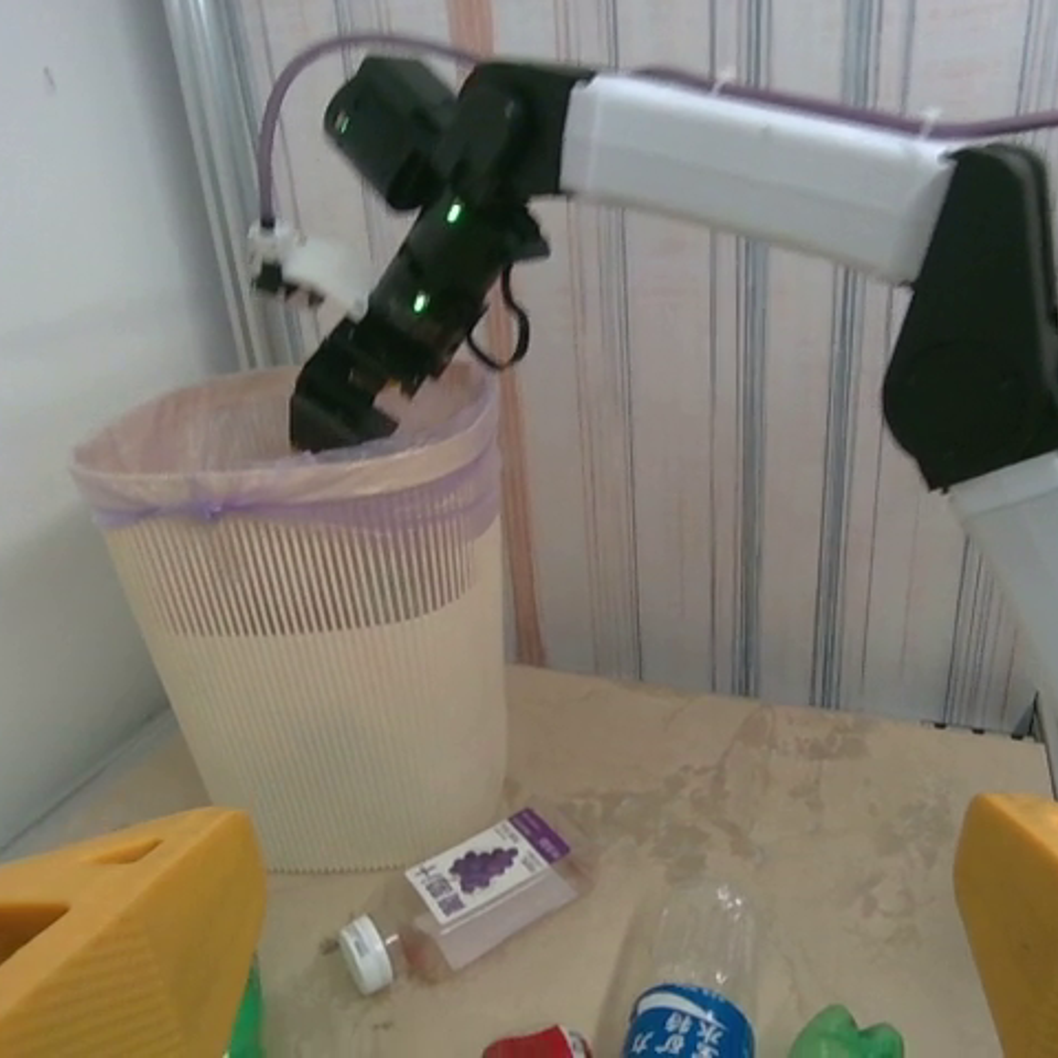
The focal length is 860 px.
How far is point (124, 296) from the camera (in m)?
0.77
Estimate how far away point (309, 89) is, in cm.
73.8
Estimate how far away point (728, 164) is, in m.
0.36
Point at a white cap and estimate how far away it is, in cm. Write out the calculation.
Pixel: (360, 937)
Edges: (350, 924), (382, 989)
Size in the image = sqrt((382 - 350)^2 + (989 - 924)^2) = 72 px
Physical size ≈ 4.0 cm
Distance = focal length * physical size / size in the image = 860 * 4.0 / 72 = 47.8 cm
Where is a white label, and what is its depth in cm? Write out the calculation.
Pixel: (501, 860)
Edges: (423, 900), (555, 832)
Size in the image = sqrt((555 - 423)^2 + (900 - 832)^2) = 148 px
Physical size ≈ 9.1 cm
Distance = focal length * physical size / size in the image = 860 * 9.1 / 148 = 52.9 cm
